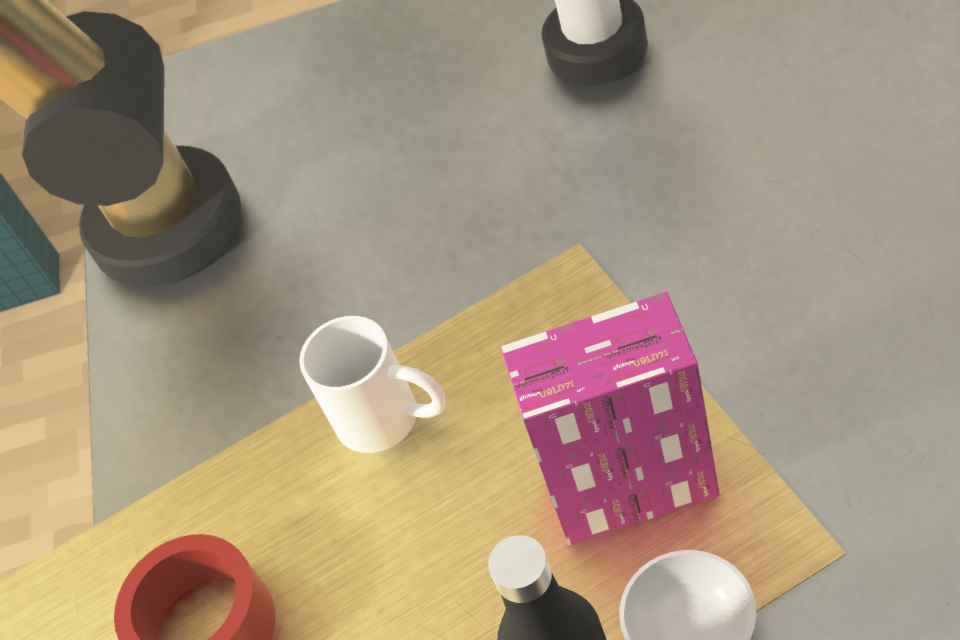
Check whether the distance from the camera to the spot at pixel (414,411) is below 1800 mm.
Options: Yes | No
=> Yes
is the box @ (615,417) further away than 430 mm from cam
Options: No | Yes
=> Yes
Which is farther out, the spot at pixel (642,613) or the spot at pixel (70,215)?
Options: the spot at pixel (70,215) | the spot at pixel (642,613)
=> the spot at pixel (70,215)
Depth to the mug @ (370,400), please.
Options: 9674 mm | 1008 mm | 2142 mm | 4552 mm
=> 1008 mm
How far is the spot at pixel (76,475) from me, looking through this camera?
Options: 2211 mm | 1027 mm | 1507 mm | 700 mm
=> 2211 mm
